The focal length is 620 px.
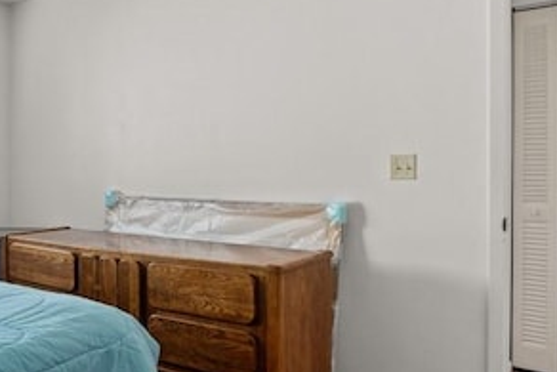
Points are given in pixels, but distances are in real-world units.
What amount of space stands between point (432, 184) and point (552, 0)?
156 centimetres

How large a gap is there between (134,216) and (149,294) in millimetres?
1083

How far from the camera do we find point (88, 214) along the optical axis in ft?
13.5

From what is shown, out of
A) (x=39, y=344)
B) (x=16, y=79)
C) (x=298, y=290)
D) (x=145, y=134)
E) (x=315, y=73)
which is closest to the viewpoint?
(x=39, y=344)

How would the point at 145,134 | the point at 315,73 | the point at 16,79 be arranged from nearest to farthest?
the point at 315,73
the point at 145,134
the point at 16,79

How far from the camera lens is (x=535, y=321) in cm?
386

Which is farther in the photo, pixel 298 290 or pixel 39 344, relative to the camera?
pixel 298 290

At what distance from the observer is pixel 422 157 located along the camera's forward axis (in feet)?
9.67

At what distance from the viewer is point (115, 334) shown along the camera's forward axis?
1953mm

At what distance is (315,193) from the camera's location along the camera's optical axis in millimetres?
3208

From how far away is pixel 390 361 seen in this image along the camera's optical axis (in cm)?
304

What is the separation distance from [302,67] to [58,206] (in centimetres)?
215

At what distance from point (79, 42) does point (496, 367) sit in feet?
10.5

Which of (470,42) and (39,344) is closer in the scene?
(39,344)

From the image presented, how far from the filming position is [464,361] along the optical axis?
287cm

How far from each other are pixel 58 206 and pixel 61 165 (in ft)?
1.01

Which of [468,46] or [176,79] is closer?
[468,46]

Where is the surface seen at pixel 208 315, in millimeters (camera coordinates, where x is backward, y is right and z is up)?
(-2641, -309, -561)

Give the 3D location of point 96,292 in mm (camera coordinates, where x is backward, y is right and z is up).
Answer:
(-2998, -924, -540)

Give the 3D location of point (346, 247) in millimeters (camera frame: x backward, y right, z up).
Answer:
(-3133, 316, -303)

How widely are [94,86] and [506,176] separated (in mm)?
2612

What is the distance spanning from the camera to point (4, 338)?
5.55 ft

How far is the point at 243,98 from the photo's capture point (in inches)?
135
